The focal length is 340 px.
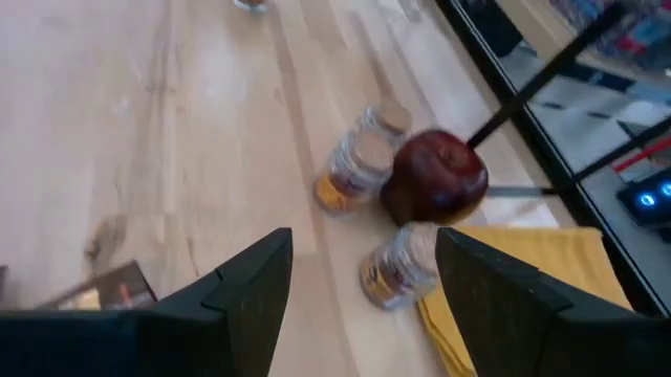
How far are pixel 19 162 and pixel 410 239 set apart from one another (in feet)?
0.723

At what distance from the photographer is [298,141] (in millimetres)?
276

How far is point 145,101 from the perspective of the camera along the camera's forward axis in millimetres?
239

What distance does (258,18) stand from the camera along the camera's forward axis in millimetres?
345

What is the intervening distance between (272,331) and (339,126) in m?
0.240

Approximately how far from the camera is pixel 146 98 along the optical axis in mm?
240

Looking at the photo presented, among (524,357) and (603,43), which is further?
(603,43)

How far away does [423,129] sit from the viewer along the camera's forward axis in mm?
355

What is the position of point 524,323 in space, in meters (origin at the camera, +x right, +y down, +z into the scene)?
(0.036, 0.026, 0.064)

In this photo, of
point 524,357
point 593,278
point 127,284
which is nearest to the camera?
point 524,357

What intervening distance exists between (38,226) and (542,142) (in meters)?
0.475

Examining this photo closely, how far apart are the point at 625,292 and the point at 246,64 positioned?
0.419m

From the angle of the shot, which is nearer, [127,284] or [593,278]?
[127,284]

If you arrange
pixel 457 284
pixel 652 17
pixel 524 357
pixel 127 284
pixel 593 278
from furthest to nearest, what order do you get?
pixel 593 278 > pixel 652 17 > pixel 127 284 > pixel 457 284 > pixel 524 357

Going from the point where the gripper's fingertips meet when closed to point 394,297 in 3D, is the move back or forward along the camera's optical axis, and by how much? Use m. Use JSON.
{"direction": "forward", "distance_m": 0.100}

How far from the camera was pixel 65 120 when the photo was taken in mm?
208

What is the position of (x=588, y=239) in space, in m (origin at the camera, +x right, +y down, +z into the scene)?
(0.251, 0.052, 0.333)

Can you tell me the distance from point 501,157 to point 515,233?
0.361ft

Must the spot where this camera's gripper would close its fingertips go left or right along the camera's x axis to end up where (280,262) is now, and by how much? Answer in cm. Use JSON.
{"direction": "left", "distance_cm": 2.5}

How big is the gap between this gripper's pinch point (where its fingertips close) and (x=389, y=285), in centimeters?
10.6

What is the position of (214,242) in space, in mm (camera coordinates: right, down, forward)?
(-72, 33, 204)

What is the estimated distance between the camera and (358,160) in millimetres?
210

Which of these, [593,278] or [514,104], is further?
[593,278]

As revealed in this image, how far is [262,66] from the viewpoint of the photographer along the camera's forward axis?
0.308 m

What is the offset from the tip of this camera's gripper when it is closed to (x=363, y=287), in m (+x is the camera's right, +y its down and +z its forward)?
(0.008, 0.049, 0.118)

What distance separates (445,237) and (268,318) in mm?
54

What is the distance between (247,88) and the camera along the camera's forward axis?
0.286 meters
